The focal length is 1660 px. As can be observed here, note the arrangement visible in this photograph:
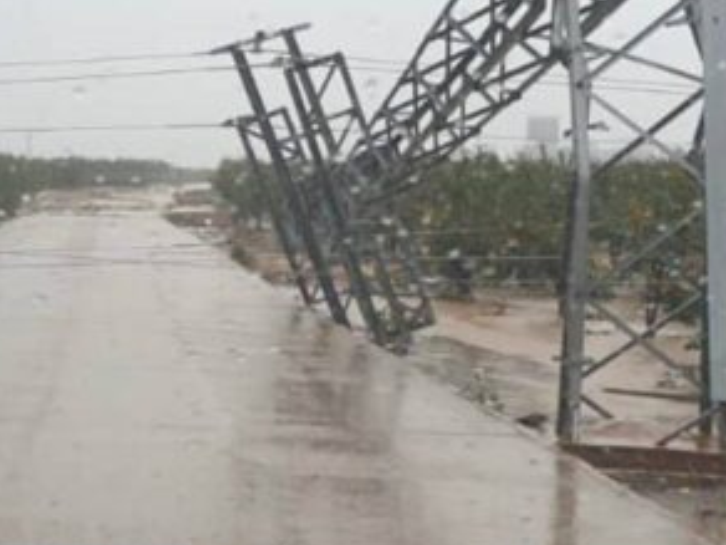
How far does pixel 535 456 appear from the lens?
11.1 meters

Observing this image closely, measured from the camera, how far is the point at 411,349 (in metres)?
21.4

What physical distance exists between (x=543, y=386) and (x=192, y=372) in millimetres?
5097

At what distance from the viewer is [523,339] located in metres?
24.7

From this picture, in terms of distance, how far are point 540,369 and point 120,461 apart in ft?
36.7

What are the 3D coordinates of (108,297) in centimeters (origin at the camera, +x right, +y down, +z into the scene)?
(-363, 36, 2345)

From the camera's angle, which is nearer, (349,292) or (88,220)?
(349,292)

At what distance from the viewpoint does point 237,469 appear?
983 cm

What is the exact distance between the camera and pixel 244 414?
12.3 m

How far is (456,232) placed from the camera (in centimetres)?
3406

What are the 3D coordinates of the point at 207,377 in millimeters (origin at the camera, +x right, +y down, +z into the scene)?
(-1359, 916, 14472)

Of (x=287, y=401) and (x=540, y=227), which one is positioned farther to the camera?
(x=540, y=227)

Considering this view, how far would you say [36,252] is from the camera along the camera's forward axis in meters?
33.9

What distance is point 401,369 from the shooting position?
53.2 ft

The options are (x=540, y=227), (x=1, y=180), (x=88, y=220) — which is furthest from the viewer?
(x=1, y=180)

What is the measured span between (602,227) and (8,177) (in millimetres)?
42486

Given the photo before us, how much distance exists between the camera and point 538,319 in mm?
28298

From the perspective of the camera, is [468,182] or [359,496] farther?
[468,182]

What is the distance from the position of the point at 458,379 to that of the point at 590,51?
728cm

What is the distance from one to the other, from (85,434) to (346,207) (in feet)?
28.6

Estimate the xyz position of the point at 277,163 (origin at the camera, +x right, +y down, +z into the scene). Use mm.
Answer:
(-1045, -1335, 20172)

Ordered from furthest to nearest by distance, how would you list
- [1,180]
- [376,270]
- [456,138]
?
[1,180] → [376,270] → [456,138]

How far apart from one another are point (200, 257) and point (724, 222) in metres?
25.7
